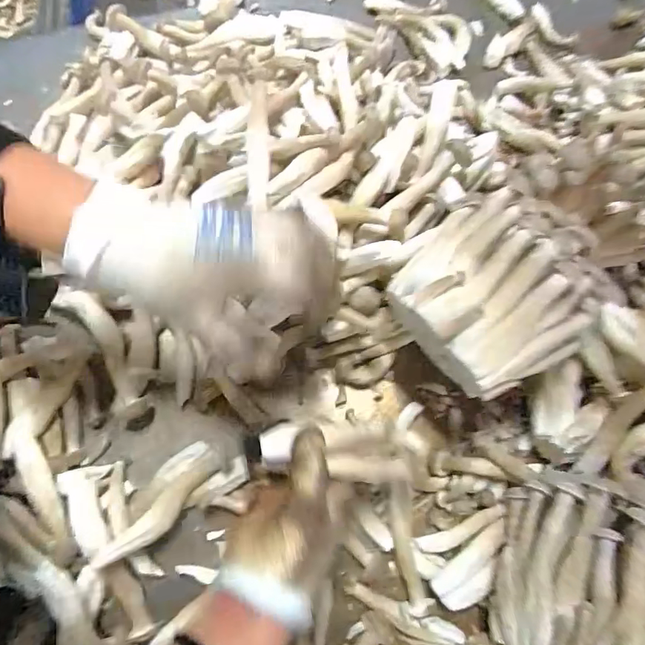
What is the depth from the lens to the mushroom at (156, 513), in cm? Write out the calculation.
Edge pixels: (206, 443), (101, 570)
Physical size across the line of sight ≈ 13.8 cm
Apparent size = sqrt((206 - 101)^2 + (570 - 443)^2) = 165 px
Focal length ≈ 480 px
Depth = focal length * physical size / apparent size = 480 * 13.8 / 165 = 40.1 cm
